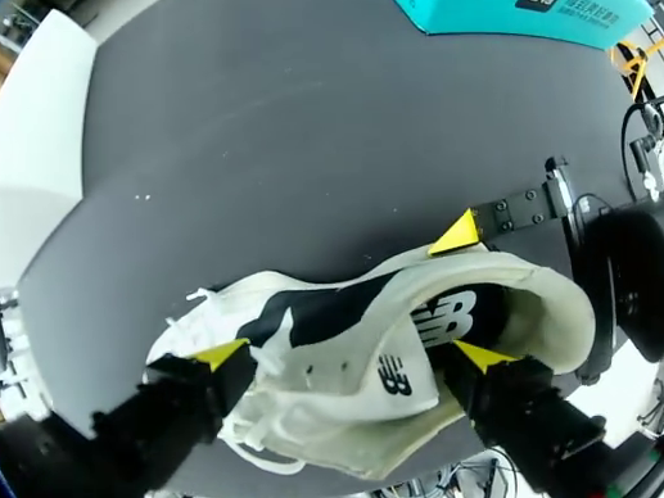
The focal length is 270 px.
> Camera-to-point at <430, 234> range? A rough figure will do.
approx. 0.19 meters
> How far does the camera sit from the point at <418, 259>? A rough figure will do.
approx. 0.18 meters
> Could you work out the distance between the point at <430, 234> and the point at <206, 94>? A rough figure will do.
approx. 0.23 meters
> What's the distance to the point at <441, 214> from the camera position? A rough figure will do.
approx. 0.19 meters
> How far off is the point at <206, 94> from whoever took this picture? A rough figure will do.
approx. 0.20 meters
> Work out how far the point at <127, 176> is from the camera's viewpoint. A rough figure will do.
approx. 0.21 meters
